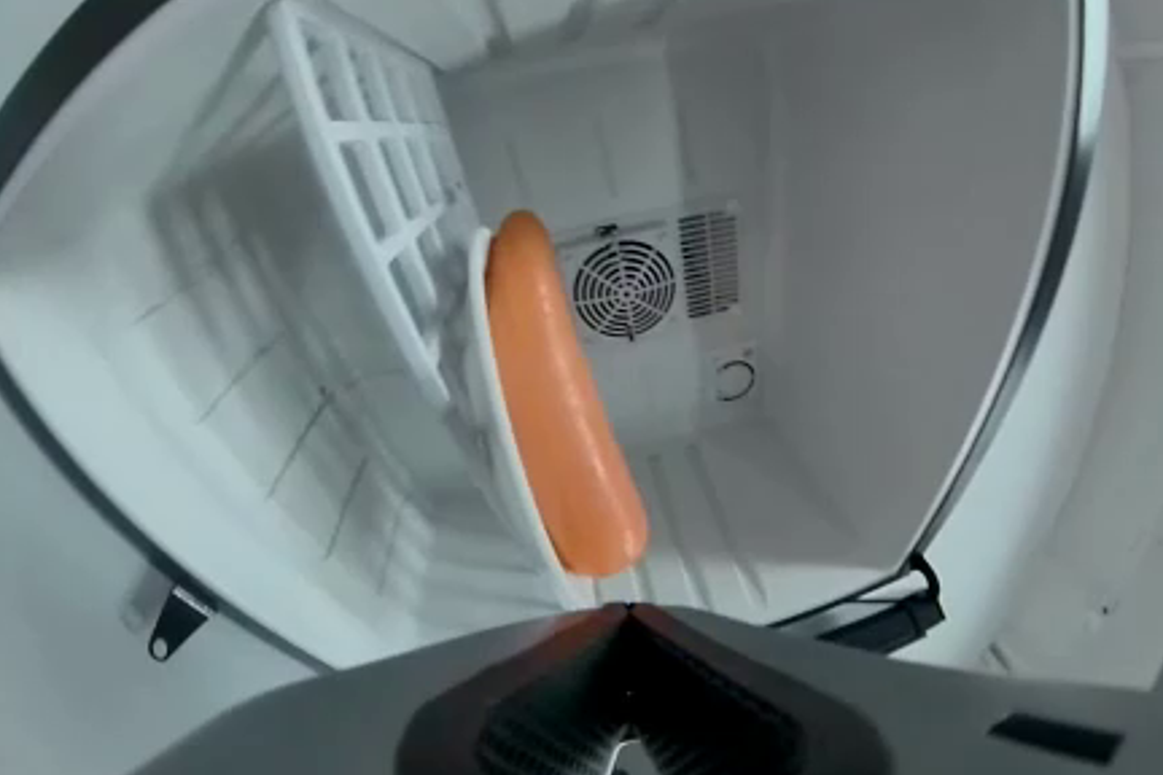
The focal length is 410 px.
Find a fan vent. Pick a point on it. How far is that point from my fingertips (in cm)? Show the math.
Where the fingertips would meet: at (650, 592), depth ≈ 11.0 cm
Fan vent: at (623, 289), depth ≈ 31.0 cm
Forward = object depth - fingertip depth = 31.0 - 11.0 = 20.0 cm
Right of the fingertips ≈ -0.7 cm
Down from the fingertips ≈ -14.4 cm
Total distance = √(forward² + right² + down²) = √(20.0² + (-0.7)² + (-14.4)²) = 24.7 cm
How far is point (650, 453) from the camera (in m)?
0.411
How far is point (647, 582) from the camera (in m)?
0.302
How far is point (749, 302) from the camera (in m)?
0.342
